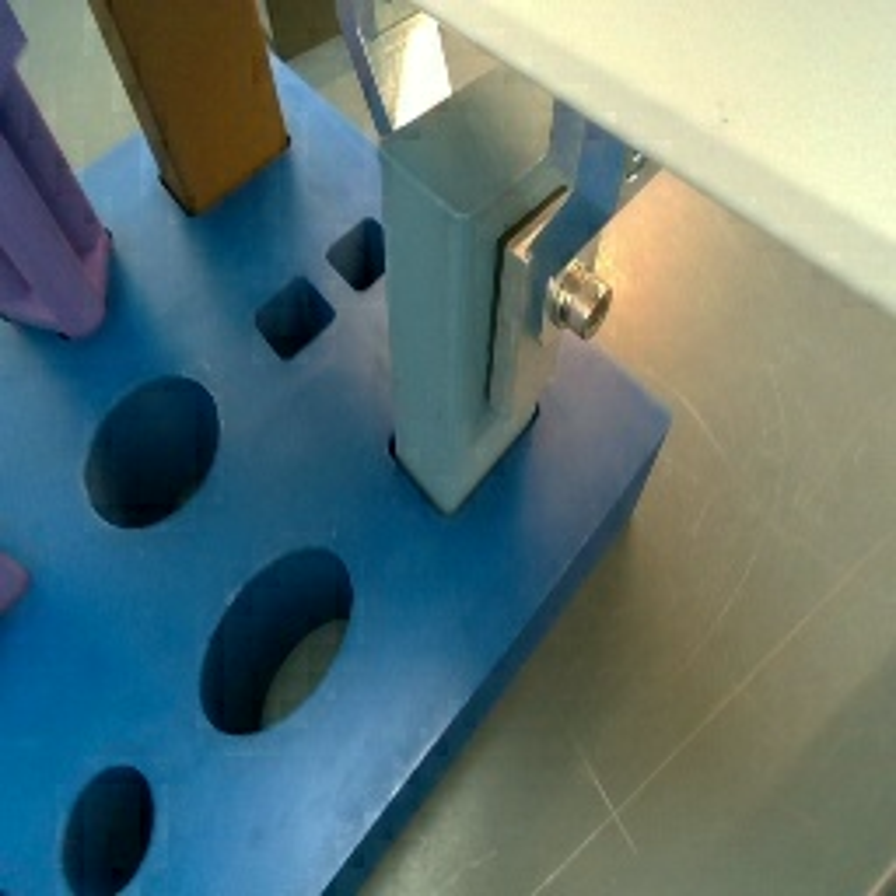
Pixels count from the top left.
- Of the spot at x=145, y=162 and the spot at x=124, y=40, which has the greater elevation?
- The spot at x=124, y=40.
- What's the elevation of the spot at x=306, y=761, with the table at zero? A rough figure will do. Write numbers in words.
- Five centimetres.
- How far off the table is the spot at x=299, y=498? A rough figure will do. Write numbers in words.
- Five centimetres.
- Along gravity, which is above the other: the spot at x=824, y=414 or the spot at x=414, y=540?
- The spot at x=414, y=540.
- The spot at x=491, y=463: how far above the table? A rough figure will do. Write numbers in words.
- Five centimetres.
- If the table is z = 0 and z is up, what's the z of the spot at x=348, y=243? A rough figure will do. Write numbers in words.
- Four centimetres.
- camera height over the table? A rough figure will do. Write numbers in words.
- Twenty centimetres.
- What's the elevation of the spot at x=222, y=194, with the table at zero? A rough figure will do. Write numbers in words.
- Five centimetres.
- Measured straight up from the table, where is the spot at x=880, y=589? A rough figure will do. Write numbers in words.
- Zero centimetres.
